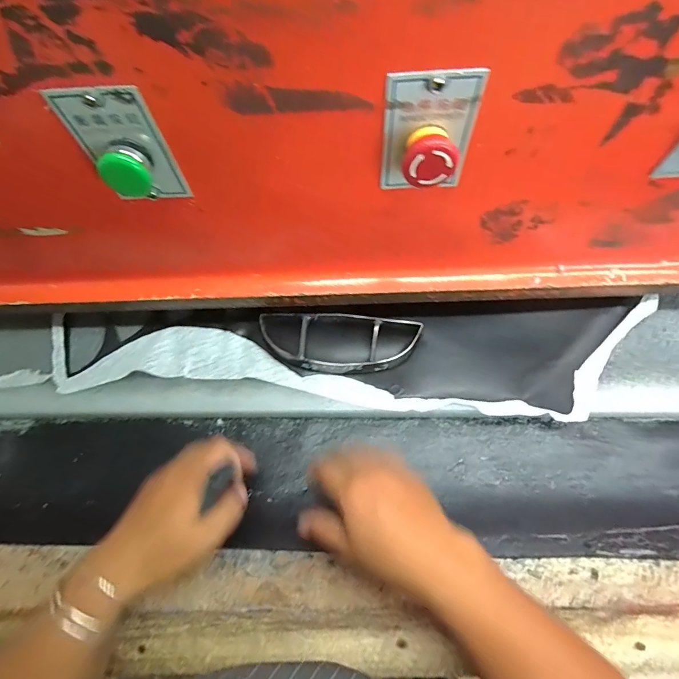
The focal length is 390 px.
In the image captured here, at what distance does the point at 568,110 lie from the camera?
256 mm

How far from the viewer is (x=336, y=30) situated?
210 millimetres

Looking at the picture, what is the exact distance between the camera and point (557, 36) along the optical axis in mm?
215

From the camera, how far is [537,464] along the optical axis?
439 millimetres

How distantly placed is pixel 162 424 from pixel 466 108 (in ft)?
1.485

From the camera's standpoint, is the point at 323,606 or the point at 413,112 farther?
the point at 323,606

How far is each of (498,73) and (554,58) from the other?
3.1 cm

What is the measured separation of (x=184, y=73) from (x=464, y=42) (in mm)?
163

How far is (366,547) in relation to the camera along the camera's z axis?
0.922 ft

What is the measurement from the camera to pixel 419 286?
1.372 feet

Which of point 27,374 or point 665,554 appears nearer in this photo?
point 665,554

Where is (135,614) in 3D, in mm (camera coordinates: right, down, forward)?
(-190, 256, 361)

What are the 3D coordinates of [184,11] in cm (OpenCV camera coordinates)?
(-8.0, -17.0, 20.0)

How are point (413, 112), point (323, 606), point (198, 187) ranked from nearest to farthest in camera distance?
1. point (413, 112)
2. point (198, 187)
3. point (323, 606)

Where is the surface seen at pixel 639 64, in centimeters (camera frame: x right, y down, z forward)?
(17.8, -16.3, 23.0)

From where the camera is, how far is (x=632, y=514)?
406mm

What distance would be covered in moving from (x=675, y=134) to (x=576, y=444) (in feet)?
1.051

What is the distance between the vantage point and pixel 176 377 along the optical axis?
0.456 m

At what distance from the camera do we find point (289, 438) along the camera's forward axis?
1.515 feet

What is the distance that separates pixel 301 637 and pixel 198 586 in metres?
0.118

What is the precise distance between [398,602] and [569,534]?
187 mm

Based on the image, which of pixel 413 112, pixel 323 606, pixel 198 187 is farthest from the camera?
pixel 323 606
